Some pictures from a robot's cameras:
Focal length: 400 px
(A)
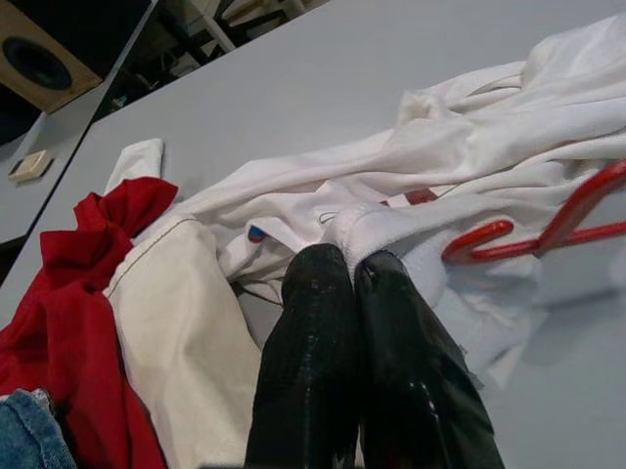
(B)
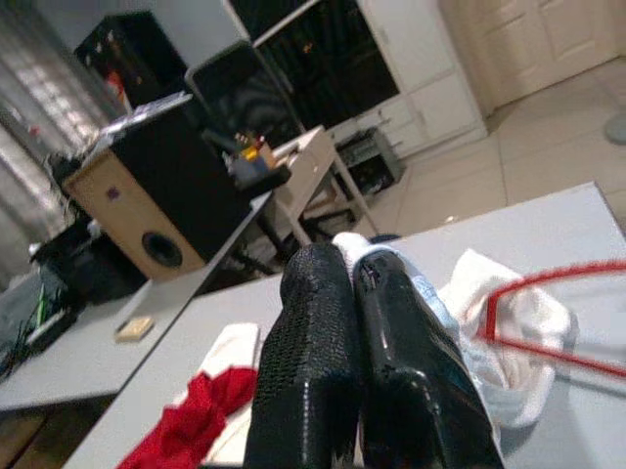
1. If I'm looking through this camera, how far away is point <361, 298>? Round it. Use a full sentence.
The distance from the camera to point <361, 298> is 0.07 m.
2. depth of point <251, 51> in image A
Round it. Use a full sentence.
Looking through the camera, point <251, 51> in image A is about 0.48 m away.
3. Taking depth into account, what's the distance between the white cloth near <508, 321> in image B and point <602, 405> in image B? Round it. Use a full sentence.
The white cloth near <508, 321> in image B and point <602, 405> in image B are 0.08 m apart.
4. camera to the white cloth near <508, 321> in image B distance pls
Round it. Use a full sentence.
The white cloth near <508, 321> in image B appears at a camera distance of 0.33 m.
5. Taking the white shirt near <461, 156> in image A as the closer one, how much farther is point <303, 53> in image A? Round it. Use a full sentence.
The depth gap between the white shirt near <461, 156> in image A and the farther point <303, 53> in image A is 0.19 m.
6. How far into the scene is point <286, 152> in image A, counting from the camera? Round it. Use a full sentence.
Point <286, 152> in image A lies at roughly 0.35 m from the camera.
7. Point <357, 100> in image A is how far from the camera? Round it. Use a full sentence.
The camera is separated from point <357, 100> in image A by 0.33 m.
